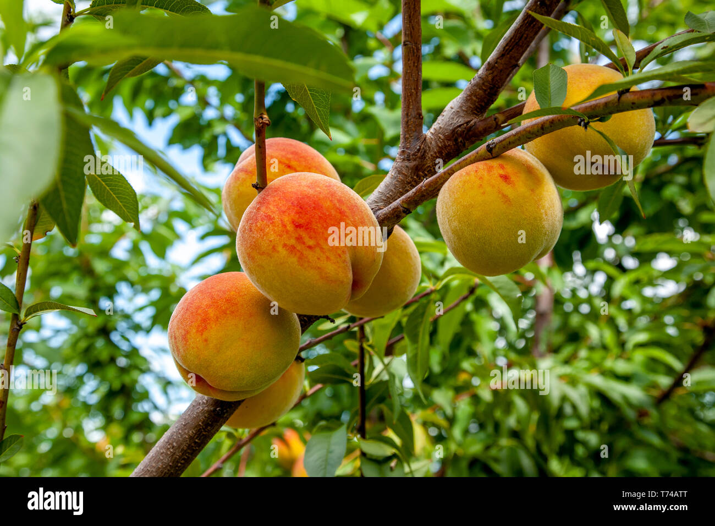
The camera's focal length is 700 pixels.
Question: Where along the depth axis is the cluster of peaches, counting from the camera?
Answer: It's about 0.387m away.

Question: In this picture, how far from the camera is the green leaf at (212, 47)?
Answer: The camera is 0.242m from the green leaf at (212, 47).

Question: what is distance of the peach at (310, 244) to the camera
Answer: I'd say 0.364m.

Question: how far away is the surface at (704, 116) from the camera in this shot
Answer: 0.288m.

